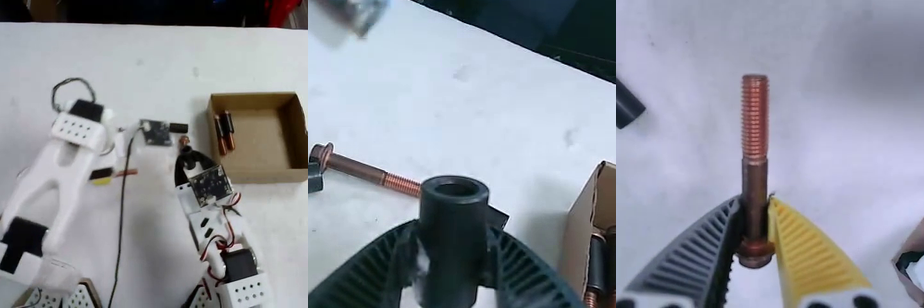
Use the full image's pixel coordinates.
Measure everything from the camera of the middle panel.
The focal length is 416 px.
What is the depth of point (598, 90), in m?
0.413
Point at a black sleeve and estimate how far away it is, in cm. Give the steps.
Location: (454, 217)
Endpoints: (420, 243), (486, 247)
Apparent size = √((486 − 420)² + (247 − 243)²) = 66 px
Real size ≈ 2.0 cm
Distance = focal length × real size / apparent size = 416 × 2.0 / 66 = 12.6 cm
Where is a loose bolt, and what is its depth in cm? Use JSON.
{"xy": [360, 169], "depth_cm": 26.1}
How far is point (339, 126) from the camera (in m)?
0.291
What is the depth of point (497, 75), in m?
0.387
